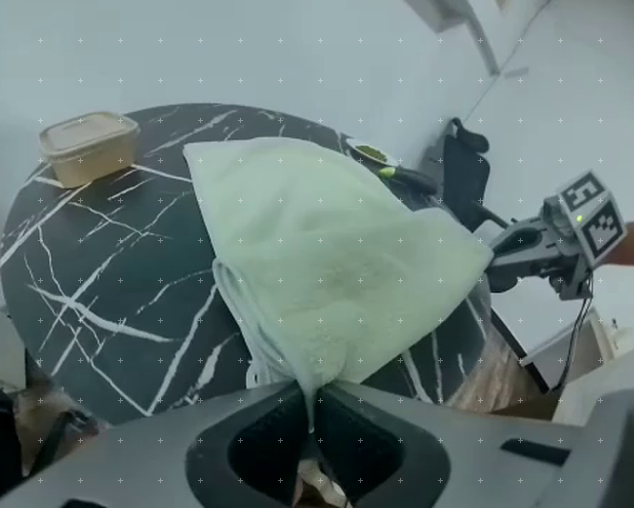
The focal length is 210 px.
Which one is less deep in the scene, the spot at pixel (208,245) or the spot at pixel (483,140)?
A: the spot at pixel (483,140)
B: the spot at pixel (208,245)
B
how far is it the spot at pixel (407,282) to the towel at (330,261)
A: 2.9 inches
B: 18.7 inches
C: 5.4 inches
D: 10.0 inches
A
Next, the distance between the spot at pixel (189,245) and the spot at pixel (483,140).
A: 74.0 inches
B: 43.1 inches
A
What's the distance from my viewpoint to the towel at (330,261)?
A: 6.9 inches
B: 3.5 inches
A
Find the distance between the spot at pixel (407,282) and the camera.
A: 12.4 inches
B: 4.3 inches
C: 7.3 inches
C
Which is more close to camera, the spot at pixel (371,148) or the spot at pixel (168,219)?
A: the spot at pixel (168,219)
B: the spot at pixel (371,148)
A
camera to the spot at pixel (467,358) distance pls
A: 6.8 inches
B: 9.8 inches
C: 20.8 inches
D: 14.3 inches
A
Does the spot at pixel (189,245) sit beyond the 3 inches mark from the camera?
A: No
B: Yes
B
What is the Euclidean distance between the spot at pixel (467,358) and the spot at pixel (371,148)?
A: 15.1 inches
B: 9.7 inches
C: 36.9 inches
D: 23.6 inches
D
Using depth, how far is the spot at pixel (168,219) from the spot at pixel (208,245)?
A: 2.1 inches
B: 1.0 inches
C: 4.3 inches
A
